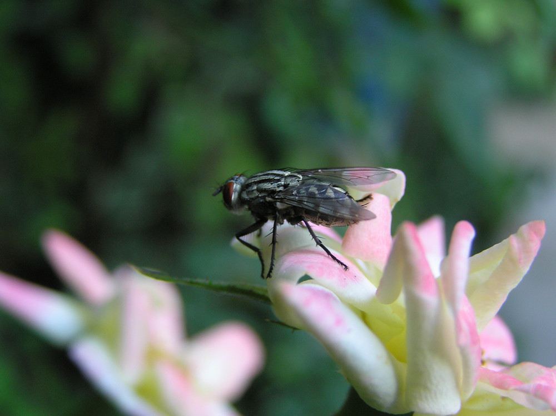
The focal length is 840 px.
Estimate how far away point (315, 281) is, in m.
0.06
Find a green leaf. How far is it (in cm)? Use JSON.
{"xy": [212, 286], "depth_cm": 6.3}
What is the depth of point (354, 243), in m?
0.06
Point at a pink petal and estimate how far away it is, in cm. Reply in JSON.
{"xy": [461, 304], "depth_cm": 5.8}
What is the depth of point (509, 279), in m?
0.06
